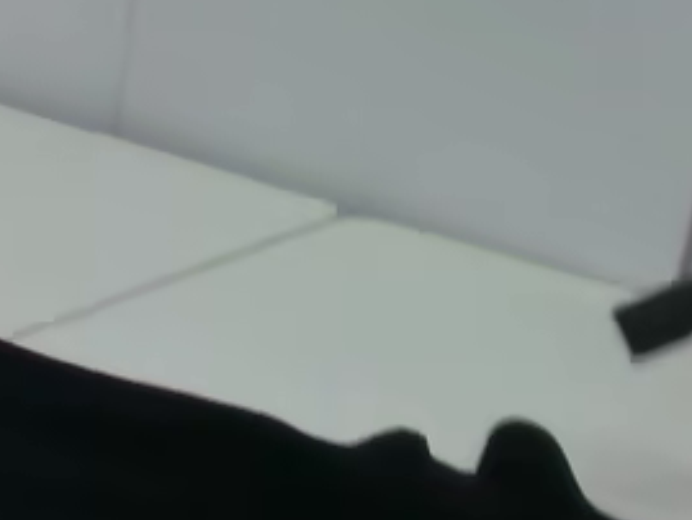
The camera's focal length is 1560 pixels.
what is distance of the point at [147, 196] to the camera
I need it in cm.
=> That's 87.9cm.
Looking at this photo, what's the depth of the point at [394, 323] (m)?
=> 0.752m.
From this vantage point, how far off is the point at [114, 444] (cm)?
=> Close to 54.9cm.
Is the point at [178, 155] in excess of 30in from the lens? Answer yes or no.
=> Yes.
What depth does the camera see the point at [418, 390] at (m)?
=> About 0.671m.
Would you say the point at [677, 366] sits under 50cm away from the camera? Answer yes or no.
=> No.
